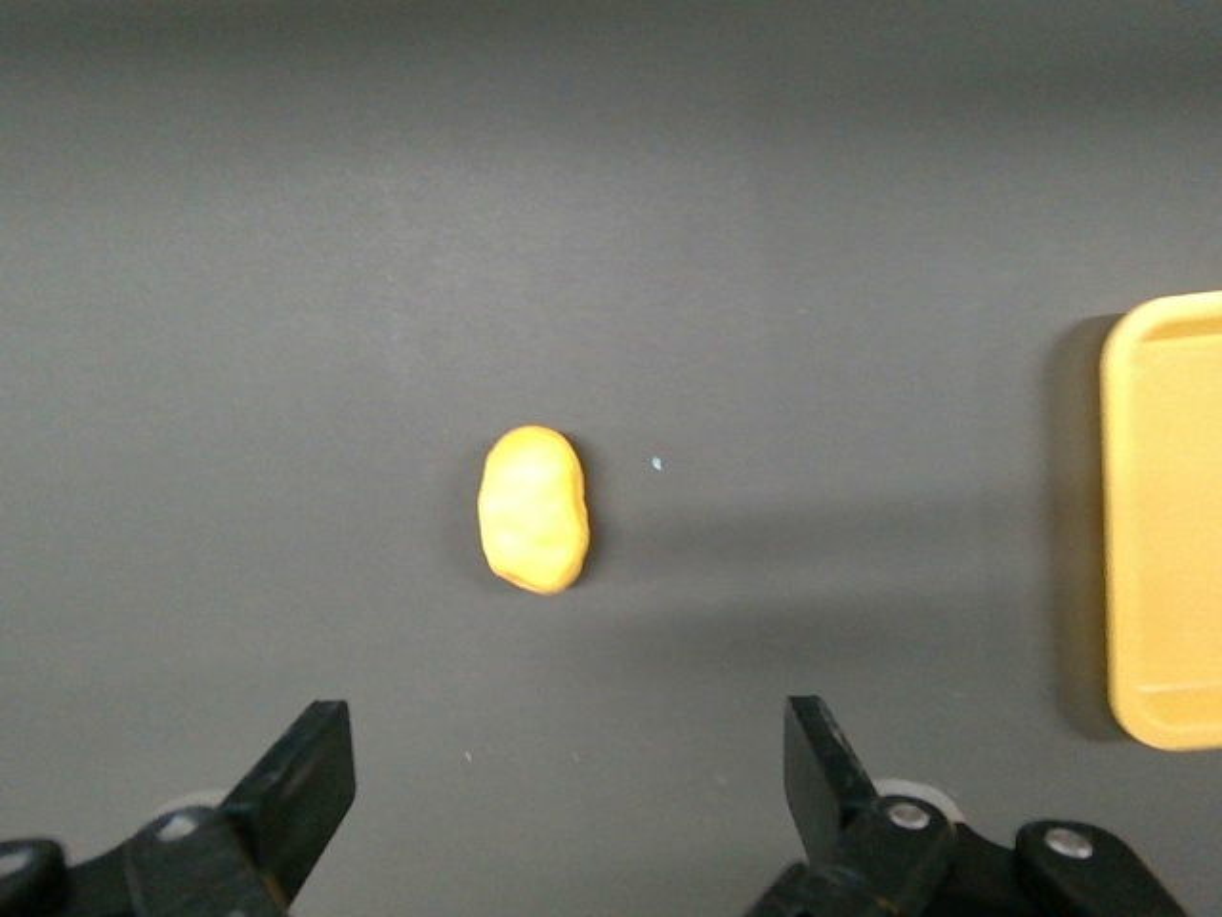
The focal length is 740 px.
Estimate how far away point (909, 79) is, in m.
0.416
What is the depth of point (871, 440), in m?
0.437
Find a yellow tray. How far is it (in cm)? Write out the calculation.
Pixel: (1165, 348)
Edge pixels: (1161, 298), (1161, 747)
Size in pixels = 747 - 298 = 449 px
Real size ≈ 25.8 cm
Distance from the camera = focal length · real size / size in pixels = 740 · 25.8 / 449 = 42.5 cm
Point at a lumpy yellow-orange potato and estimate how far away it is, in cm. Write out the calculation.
Pixel: (531, 491)
Edge pixels: (523, 427), (541, 592)
Size in pixels = √((541 - 523)² + (592 - 427)²) = 166 px
Real size ≈ 9.2 cm
Distance from the camera = focal length · real size / size in pixels = 740 · 9.2 / 166 = 41.0 cm
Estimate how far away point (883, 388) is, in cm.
43.3
